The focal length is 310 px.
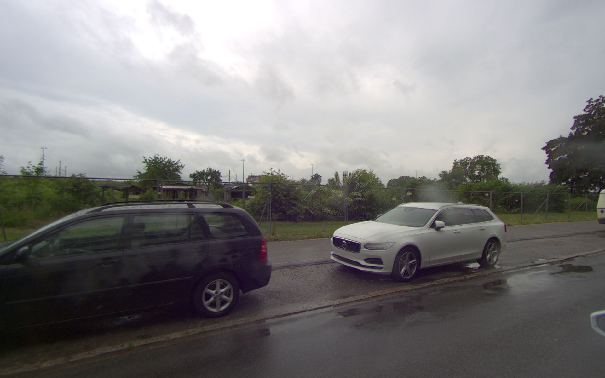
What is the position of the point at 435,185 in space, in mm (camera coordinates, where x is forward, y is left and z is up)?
(28212, -11933, 514)

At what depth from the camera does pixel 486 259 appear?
7.40 metres

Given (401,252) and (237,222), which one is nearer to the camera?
(237,222)

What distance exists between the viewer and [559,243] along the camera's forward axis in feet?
34.8

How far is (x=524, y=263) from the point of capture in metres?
7.53

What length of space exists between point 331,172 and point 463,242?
1657cm

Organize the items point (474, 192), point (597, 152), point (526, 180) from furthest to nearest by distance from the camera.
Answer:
point (597, 152) → point (526, 180) → point (474, 192)

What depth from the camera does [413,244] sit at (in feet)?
20.0

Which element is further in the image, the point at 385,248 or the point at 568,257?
the point at 568,257

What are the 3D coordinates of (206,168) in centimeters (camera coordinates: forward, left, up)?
(4066, 1284, 279)

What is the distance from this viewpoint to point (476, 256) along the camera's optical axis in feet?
23.9

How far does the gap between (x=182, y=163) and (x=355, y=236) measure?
70.6 m

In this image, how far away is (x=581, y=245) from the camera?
10326 mm

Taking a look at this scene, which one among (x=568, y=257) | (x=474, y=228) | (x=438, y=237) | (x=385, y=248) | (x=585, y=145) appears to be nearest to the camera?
(x=385, y=248)

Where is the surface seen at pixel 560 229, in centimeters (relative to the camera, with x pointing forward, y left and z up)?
(1414, -1165, -169)

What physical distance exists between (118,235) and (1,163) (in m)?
16.1

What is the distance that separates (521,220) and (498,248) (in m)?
13.5

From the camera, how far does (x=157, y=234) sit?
5.21m

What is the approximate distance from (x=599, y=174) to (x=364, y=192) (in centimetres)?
5013

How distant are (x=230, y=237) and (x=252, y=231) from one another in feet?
1.29

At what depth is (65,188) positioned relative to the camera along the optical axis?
54.5 feet

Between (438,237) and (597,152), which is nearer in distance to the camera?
(438,237)

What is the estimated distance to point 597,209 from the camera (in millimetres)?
15771
